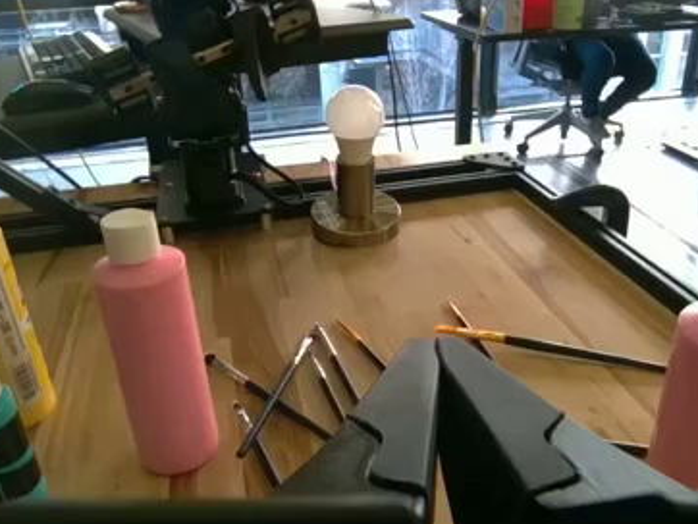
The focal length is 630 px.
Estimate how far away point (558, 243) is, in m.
0.64
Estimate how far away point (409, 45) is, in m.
3.56
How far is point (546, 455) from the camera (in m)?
0.07
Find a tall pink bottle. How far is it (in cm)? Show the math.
Pixel: (143, 288)
Endpoints: (113, 349), (198, 332)
Size in the image = √((198 − 113)² + (349 − 332)²) = 87 px
Physical size ≈ 4.6 cm
Depth = focal length × physical size ÷ size in the image = 630 × 4.6 ÷ 87 = 33.3 cm
